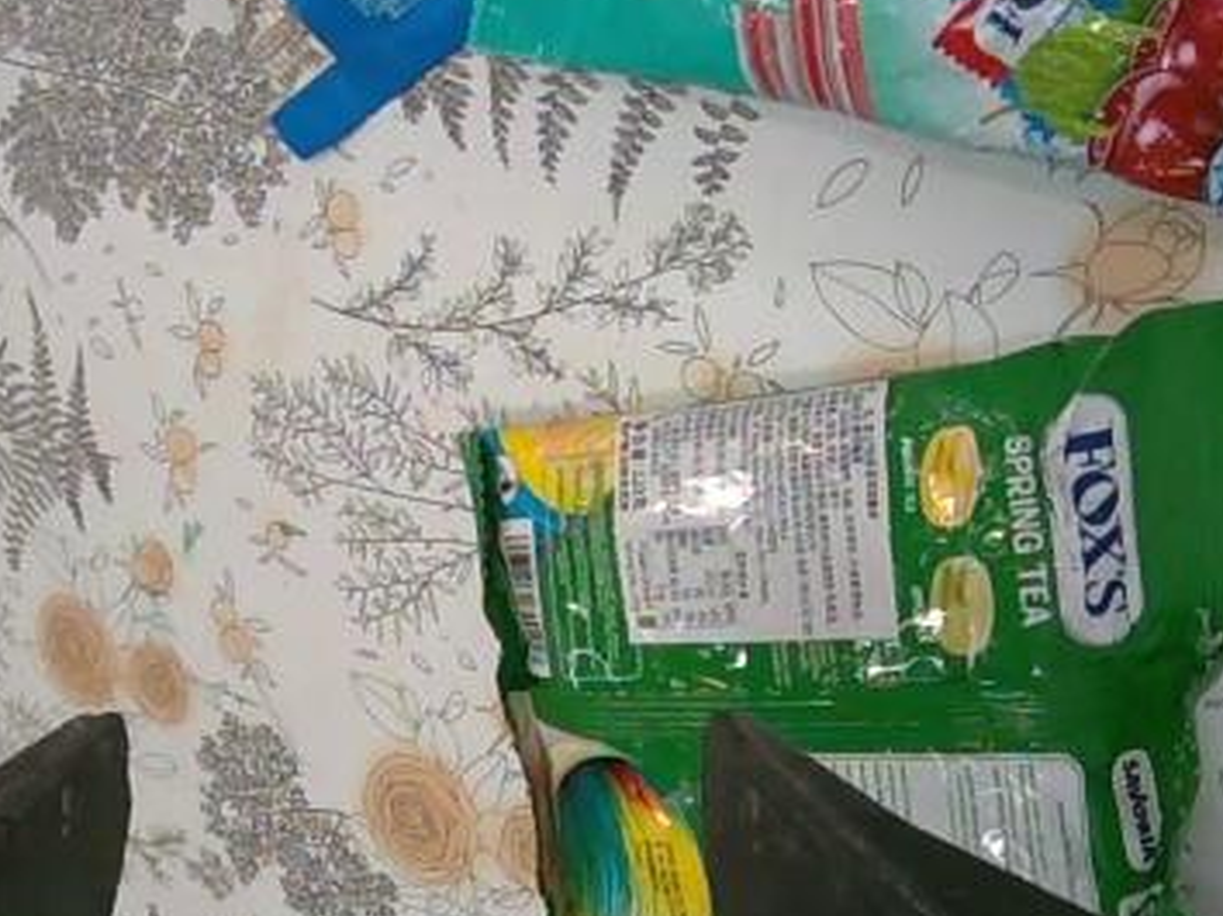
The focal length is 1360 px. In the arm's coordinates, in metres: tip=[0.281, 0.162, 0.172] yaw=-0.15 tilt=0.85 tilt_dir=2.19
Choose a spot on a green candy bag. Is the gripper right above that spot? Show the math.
Green candy bag: pixel (969, 578)
Going straight down, the gripper lands at: (877, 500)
Offset right in the image ≈ 0.019 m
Offset up in the image ≈ -0.011 m
Image right, in the arm's axes = (cos(yaw), sin(yaw)) = (cos(-0.15), sin(-0.15)) = (0.989, -0.149)
Image up, in the arm's axes = (-sin(yaw), cos(yaw)) = (0.149, 0.989)
Move = offset right · image right + offset up · image up = 0.019 · (0.989, -0.149) + (-0.011) · (0.149, 0.989) = (0.017, -0.014) m
Goal = tip + move = (0.281, 0.162) + (0.017, -0.014) = (0.298, 0.148) m
Length of the move = √(0.017² + (-0.014)²) = 0.022 m
Lined up (within 0.02 m)? 0.022 ≥ 0.02, so no
